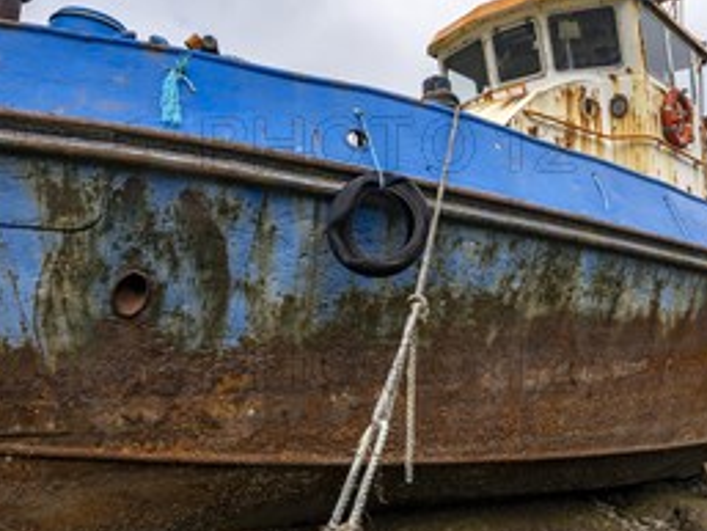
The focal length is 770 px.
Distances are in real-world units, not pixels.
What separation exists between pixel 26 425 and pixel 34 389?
194 millimetres

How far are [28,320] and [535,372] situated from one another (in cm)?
307

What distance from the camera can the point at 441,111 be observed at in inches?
190

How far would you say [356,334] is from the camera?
182 inches

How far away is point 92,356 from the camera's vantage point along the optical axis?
4289 millimetres

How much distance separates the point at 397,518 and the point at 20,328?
275 cm

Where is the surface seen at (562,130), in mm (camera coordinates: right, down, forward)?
(1940, -1249, 6784)

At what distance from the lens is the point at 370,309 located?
15.1ft

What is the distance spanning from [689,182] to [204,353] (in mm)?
5723

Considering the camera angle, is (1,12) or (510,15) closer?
(1,12)

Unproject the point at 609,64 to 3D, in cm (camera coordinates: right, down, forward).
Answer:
(250, -196, 706)

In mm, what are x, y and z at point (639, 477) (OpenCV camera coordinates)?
(2436, 1787, 6294)

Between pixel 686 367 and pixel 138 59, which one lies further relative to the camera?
pixel 686 367

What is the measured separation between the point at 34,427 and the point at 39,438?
0.06 meters

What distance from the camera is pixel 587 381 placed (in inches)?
215

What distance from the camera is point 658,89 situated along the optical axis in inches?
288

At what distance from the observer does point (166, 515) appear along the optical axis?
15.1 ft

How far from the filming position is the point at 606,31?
22.8 feet

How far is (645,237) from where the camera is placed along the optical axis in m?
5.51

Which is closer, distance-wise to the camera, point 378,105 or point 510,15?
point 378,105

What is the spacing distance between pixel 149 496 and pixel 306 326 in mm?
1245
